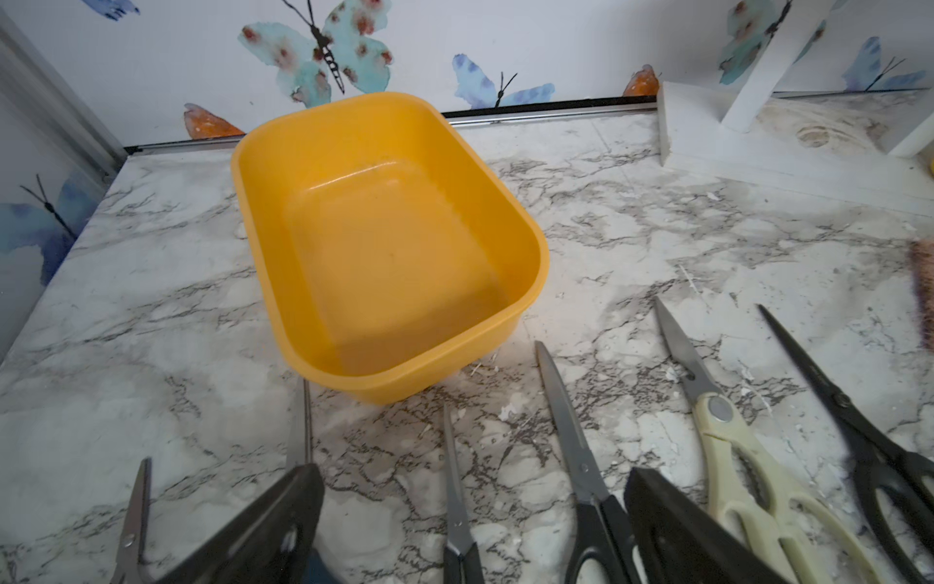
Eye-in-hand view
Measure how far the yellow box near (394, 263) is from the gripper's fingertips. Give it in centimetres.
20.9 cm
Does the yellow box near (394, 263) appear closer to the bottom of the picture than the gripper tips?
no
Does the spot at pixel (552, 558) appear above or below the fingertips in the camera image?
below
